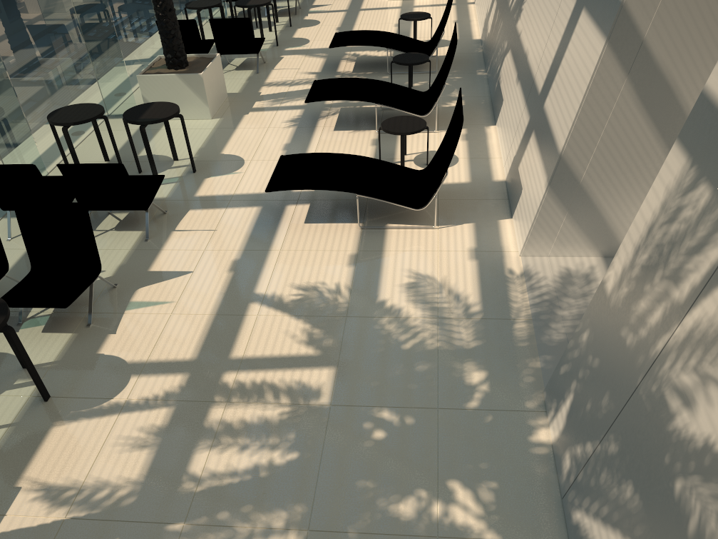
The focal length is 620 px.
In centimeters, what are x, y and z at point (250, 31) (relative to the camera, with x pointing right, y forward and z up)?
(-184, 1149, 395)

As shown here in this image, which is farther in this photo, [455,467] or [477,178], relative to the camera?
[477,178]

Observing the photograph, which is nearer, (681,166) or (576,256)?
(681,166)

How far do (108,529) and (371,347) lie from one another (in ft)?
8.10

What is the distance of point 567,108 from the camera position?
586 centimetres

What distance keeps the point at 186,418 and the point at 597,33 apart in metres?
4.55

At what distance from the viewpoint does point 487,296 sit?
5785 millimetres

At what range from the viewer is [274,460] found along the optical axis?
13.9ft

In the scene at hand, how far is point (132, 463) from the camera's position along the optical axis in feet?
14.1

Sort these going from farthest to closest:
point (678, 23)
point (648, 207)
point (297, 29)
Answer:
point (297, 29) > point (678, 23) > point (648, 207)

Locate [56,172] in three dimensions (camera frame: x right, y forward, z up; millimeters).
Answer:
(-4021, 8663, 1257)

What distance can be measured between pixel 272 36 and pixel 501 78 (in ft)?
19.9

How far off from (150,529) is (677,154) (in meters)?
3.84

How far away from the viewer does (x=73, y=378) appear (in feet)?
16.7

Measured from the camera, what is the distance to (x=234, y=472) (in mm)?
4167

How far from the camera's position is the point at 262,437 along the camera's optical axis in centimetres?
444

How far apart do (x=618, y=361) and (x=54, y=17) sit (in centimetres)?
870

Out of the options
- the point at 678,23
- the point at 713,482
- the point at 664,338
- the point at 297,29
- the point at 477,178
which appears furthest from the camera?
the point at 297,29

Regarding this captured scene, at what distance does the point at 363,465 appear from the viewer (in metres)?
4.16

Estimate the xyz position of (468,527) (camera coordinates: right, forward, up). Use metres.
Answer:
(0.69, 3.69, -1.60)

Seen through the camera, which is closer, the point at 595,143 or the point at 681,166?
the point at 681,166

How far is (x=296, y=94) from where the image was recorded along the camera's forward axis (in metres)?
10.8

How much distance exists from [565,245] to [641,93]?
4.77 ft
